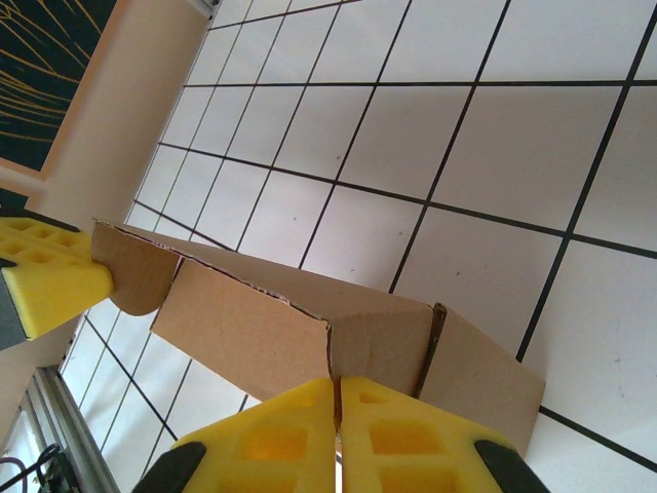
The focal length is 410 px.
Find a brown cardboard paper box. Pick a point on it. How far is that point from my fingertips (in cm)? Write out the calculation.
Where the fingertips would meet: pixel (337, 400), depth ≈ 9.3 cm
Brown cardboard paper box: pixel (443, 367), depth ≈ 12.6 cm
Forward = object depth - fingertip depth = 12.6 - 9.3 = 3.3 cm
Right of the fingertips ≈ 3.4 cm
Down from the fingertips ≈ 0.2 cm
Straight-line distance = √(forward² + right² + down²) = √(3.3² + 3.4² + 0.2²) = 4.7 cm
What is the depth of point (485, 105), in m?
0.300
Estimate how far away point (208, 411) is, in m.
0.397
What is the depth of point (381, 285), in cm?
31.4
